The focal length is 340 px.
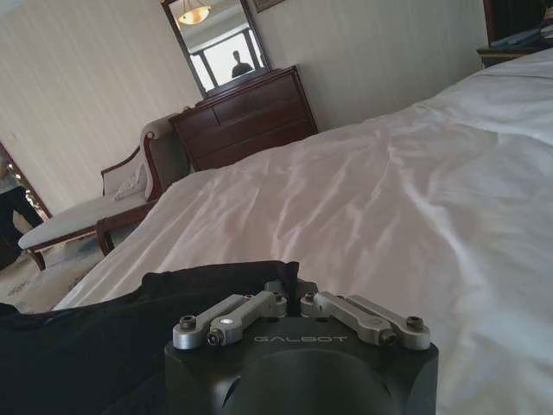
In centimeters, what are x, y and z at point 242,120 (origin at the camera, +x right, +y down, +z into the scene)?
(-25.3, -74.9, 282.5)

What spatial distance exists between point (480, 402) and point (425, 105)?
112.8cm

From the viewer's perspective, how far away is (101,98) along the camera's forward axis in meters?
3.35

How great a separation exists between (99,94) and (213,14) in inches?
54.48

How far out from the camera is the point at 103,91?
3.31 meters

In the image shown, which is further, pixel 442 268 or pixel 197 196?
pixel 197 196

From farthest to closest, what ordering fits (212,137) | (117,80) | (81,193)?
(81,193)
(117,80)
(212,137)

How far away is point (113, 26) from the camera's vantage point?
3.06 m

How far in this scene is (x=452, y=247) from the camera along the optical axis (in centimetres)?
47.0

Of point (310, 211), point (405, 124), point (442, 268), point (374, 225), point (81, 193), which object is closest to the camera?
point (442, 268)

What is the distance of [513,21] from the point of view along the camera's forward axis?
2.61 metres

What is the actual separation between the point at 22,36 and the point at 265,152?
3.24 metres

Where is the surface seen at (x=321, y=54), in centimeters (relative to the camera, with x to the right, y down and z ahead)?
(43.5, -138.2, 299.5)

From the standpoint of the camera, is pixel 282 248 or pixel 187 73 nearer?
pixel 282 248

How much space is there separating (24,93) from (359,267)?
411.0cm

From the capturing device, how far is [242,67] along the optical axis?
307.4 centimetres

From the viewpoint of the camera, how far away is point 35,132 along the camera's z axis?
139.70 inches

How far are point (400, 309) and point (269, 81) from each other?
2.55m

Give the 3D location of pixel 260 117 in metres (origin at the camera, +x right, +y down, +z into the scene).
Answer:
(-0.101, -0.771, 2.797)

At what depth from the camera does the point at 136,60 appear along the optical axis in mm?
3162

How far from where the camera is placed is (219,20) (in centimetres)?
293.1

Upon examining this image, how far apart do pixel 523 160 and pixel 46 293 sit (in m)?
3.29

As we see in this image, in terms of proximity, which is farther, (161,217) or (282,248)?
(161,217)
